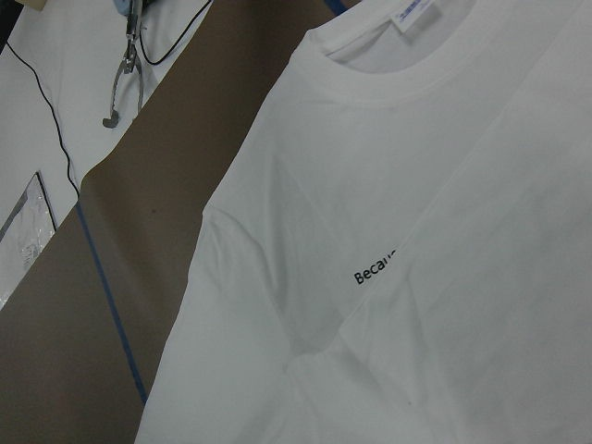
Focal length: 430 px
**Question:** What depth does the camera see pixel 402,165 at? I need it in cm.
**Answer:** The depth is 30.8 cm.

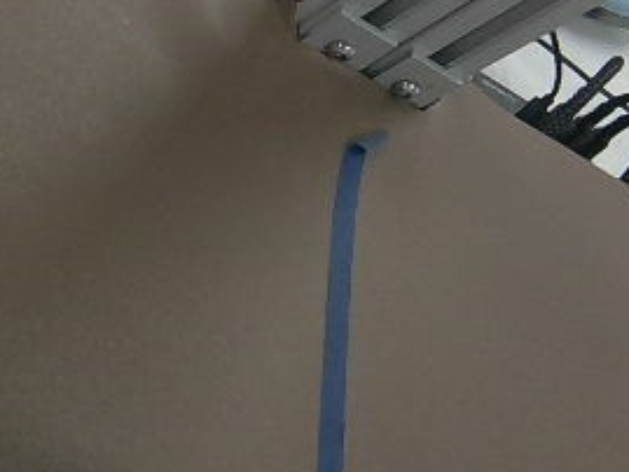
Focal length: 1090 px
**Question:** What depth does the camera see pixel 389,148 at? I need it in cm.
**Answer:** The depth is 39.9 cm.

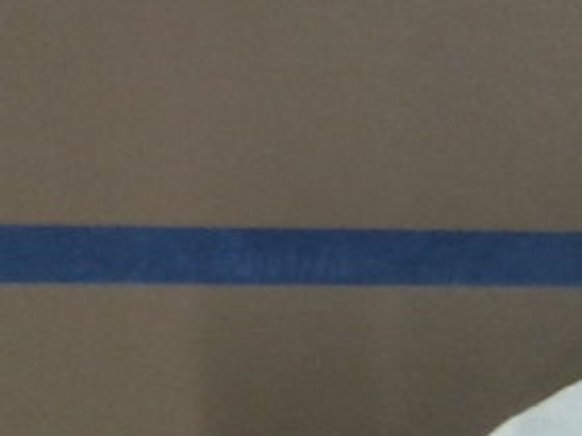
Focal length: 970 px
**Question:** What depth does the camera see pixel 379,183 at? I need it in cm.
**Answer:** The depth is 17.3 cm.

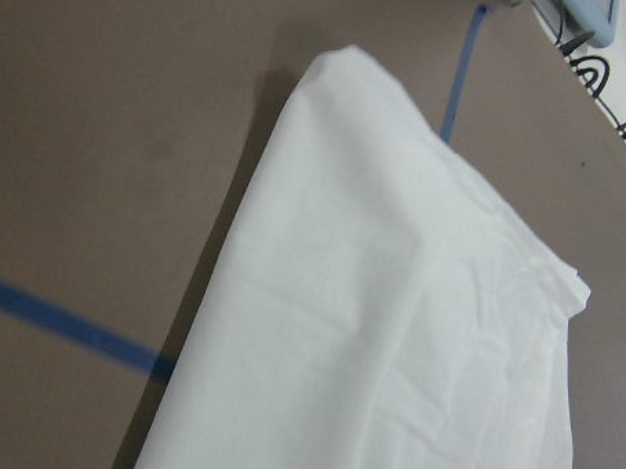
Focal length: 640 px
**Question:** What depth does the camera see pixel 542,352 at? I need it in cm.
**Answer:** The depth is 48.3 cm.

